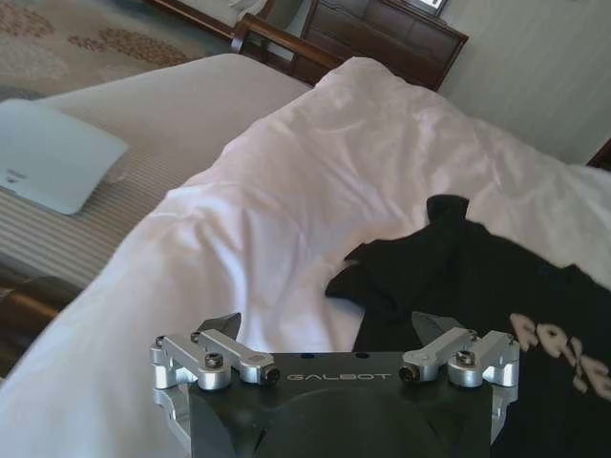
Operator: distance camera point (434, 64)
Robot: 2.83m
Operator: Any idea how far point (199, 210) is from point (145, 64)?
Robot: 2.40m
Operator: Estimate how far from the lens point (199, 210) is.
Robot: 0.34m
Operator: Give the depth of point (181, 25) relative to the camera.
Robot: 3.26m
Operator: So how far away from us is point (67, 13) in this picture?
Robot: 2.45m
